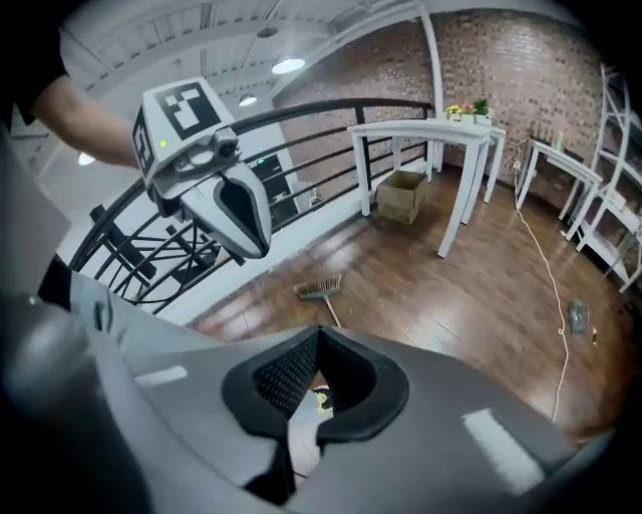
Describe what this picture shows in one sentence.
A wide-angle view from a gripper shows a room with a wooden floor, white tables, a brick wall, a black railing and a person's arm beside another gripper-like device.

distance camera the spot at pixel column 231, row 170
About 5.6 inches.

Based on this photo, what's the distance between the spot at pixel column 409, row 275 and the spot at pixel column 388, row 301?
About 8.4 inches.

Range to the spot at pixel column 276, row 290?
About 38.4 inches.

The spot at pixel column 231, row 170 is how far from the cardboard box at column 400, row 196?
About 42.5 inches.

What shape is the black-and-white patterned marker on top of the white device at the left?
The marker is square.

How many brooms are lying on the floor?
One broom

